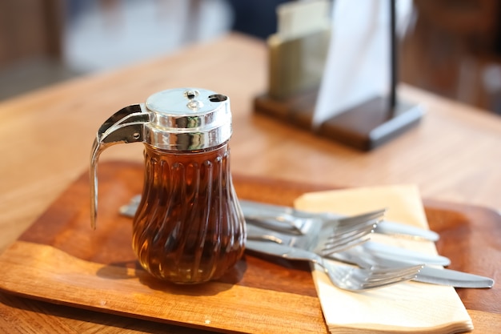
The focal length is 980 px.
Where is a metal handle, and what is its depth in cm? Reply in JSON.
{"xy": [112, 136], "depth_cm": 58.0}
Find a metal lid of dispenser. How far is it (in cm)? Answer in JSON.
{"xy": [187, 119], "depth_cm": 56.2}
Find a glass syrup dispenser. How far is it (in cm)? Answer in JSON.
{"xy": [180, 184], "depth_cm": 58.7}
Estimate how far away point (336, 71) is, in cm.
86.0
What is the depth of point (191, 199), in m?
0.59
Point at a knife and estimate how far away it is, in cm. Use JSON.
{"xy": [299, 219], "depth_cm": 67.8}
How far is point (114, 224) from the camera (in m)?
0.68
